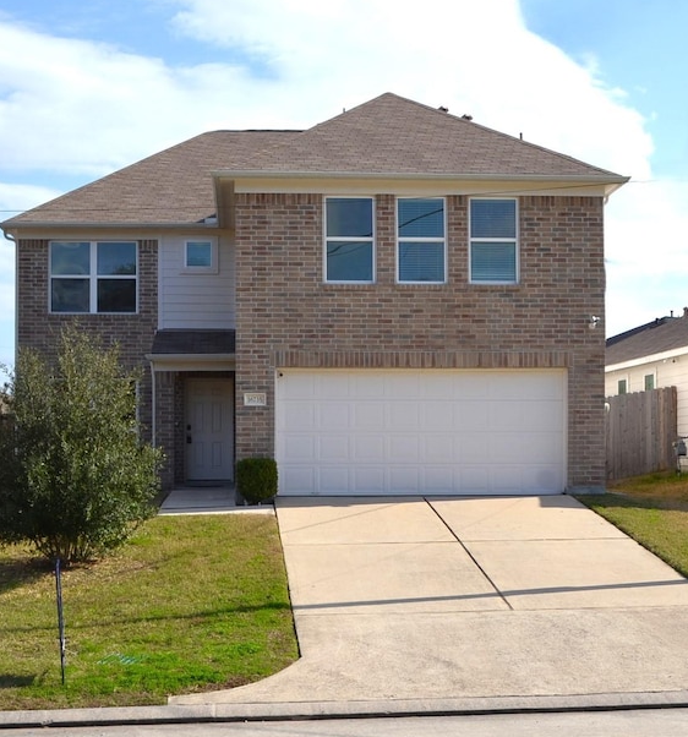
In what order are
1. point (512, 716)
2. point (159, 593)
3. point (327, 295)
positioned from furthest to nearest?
1. point (327, 295)
2. point (159, 593)
3. point (512, 716)

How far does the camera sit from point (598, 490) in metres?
17.4

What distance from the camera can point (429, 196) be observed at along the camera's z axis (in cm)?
1750

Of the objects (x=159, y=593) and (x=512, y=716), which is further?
(x=159, y=593)

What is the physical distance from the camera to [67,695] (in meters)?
8.39

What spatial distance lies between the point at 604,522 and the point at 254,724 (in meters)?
8.43

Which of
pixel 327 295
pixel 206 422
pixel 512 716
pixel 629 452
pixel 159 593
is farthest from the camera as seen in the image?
pixel 629 452

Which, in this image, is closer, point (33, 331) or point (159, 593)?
point (159, 593)

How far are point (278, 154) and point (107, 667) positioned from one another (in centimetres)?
1051

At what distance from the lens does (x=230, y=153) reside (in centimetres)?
2359

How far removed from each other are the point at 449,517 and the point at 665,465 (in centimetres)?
930

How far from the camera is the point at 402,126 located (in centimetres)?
1913

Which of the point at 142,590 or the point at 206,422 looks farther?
the point at 206,422

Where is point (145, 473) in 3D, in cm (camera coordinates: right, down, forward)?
(-246, 129, 1297)

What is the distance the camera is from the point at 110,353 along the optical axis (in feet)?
44.6

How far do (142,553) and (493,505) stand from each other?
5835 mm

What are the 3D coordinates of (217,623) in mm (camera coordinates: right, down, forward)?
(-1257, 2533, 10395)

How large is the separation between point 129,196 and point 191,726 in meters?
14.8

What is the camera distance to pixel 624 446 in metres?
25.1

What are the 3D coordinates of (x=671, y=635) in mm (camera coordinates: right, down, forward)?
(3184, 2601, 10250)

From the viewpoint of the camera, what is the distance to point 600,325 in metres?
17.5

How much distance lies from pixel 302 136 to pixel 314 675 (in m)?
11.2

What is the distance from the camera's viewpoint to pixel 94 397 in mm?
12858
